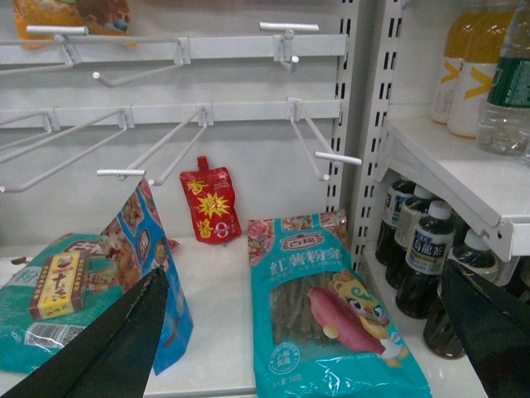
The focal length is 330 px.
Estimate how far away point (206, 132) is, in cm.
58.8
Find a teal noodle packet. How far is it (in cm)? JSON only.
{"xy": [328, 314], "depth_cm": 44.5}
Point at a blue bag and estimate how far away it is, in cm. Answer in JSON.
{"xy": [175, 308], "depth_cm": 44.2}
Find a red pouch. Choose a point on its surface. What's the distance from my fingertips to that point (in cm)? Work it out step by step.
Where the fingertips would meet: at (301, 282), depth ≈ 10.0 cm
Red pouch: at (210, 204), depth ≈ 64.3 cm
Ahead = object depth - fingertip depth = 64.3 - 10.0 = 54.3 cm
Right of the fingertips ≈ -12.7 cm
Down from the fingertips ≈ -2.9 cm
Straight-line distance = sqrt(ahead^2 + right^2 + down^2) = sqrt(54.3^2 + (-12.7)^2 + (-2.9)^2) = 55.8 cm
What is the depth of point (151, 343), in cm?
8.8
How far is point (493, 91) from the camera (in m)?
0.405
